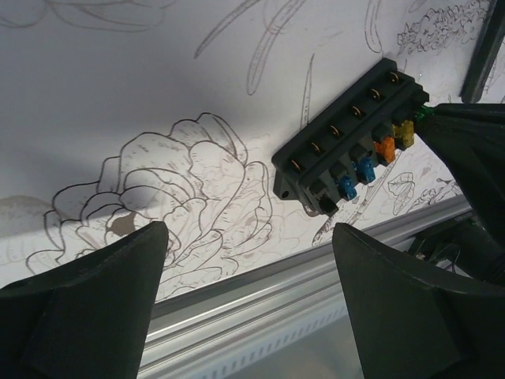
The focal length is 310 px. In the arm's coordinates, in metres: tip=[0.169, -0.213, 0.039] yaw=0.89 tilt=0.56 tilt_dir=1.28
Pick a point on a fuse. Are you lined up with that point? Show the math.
Fuse: pixel (384, 149)
Where the gripper would land: (209, 188)
Error right in the picture ≈ 0.097 m
Error up in the picture ≈ 0.014 m
Picture right, in the arm's axes = (cos(yaw), sin(yaw)) = (cos(0.89), sin(0.89)) = (0.629, 0.777)
Picture up, in the arm's axes = (-sin(yaw), cos(yaw)) = (-0.777, 0.629)
Move = error right × picture right + error up × picture up = 0.097 × (0.629, 0.777) + 0.014 × (-0.777, 0.629) = (0.050, 0.084) m
New position = tip + move = (0.169, -0.213) + (0.050, 0.084) = (0.219, -0.129) m
Length of the move = √(0.050² + 0.084²) = 0.098 m
Lined up (within 0.02 m)? 0.098 ≥ 0.02, so no
